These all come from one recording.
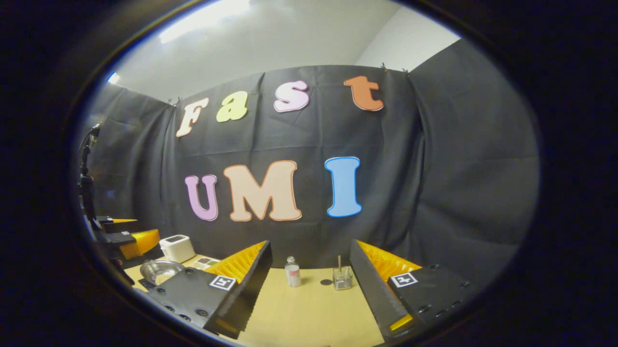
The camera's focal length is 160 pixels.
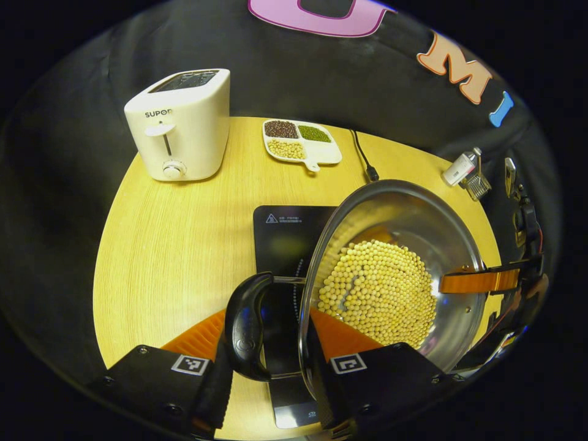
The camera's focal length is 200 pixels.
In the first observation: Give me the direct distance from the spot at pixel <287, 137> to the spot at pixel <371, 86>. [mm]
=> 536
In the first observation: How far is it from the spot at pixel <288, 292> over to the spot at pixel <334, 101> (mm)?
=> 1024
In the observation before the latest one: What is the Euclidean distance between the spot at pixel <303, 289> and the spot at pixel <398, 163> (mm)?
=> 782
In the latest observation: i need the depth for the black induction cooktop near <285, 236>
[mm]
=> 206
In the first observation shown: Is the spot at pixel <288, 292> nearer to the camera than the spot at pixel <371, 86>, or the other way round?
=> spot at pixel <288, 292>
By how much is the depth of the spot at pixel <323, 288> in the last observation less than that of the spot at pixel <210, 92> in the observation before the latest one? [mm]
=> 585
